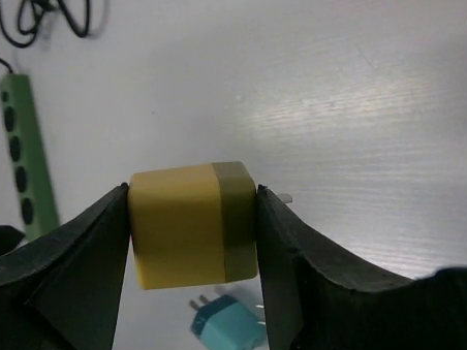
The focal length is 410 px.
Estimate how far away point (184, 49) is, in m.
0.382
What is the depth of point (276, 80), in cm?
31.7
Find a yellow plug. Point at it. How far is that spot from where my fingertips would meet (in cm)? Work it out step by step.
Where the fingertips would meet: at (193, 197), depth ≈ 14.9 cm
Yellow plug: at (191, 223), depth ≈ 13.8 cm
Forward = object depth − fingertip depth = 13.8 − 14.9 = -1.1 cm
Right of the fingertips ≈ 0.0 cm
Down from the fingertips ≈ 0.8 cm
Straight-line distance = √(forward² + right² + down²) = √((-1.1)² + 0.0² + 0.8²) = 1.4 cm
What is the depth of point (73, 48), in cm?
50.8
